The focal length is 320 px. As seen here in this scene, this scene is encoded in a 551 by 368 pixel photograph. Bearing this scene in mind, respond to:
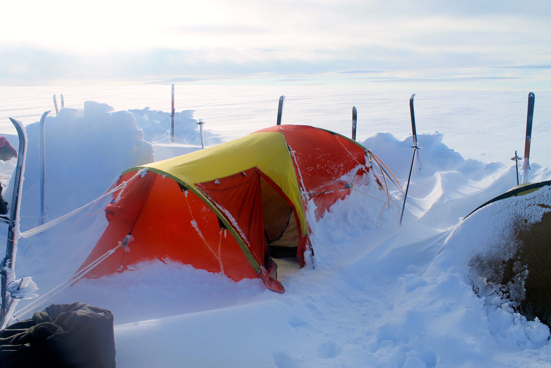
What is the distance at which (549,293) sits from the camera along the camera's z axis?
8.61 feet

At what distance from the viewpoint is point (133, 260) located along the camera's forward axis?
3.73m

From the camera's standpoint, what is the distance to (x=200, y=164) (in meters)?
3.81

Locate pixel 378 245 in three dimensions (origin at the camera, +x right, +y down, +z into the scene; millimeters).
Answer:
(1419, 837, 4344)

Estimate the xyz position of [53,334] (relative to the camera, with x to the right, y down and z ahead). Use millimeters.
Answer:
(-1316, 894, 1879)

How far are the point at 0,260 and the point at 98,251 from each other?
4.37ft

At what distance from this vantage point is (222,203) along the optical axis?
3.62 meters

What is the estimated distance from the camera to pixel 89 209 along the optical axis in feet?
14.3

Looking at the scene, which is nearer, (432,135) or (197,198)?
(197,198)

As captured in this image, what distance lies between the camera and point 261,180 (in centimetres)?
478

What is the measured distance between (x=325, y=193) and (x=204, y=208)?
1.95m

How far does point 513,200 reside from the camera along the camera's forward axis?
120 inches

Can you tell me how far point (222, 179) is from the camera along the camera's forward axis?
147 inches

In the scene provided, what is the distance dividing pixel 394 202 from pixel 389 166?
8.62 feet

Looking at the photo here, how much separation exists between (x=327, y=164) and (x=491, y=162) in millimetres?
4486

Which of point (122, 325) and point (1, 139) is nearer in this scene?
point (122, 325)

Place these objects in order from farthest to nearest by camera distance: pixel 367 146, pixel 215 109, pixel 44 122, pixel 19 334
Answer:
pixel 215 109, pixel 367 146, pixel 44 122, pixel 19 334

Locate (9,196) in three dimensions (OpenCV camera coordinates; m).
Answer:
(-4.38, 0.21, 5.21)

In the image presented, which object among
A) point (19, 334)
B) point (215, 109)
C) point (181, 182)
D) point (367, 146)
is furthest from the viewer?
point (215, 109)

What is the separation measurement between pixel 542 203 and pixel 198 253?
3.53 meters

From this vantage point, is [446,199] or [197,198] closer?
[197,198]

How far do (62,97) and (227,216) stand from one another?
11.9 meters

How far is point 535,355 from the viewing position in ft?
7.78
